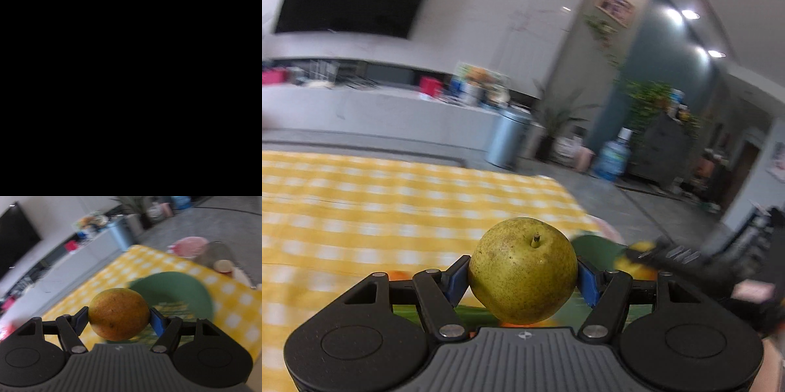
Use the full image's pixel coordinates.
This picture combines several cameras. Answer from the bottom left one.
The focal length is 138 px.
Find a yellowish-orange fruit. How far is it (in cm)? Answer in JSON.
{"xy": [119, 315], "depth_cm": 10.6}
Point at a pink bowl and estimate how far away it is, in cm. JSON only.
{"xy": [188, 248], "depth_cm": 78.4}
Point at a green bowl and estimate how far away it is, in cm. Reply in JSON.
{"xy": [174, 287], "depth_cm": 27.1}
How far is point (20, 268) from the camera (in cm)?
161.1
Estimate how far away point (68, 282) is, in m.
1.706
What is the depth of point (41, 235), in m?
1.584
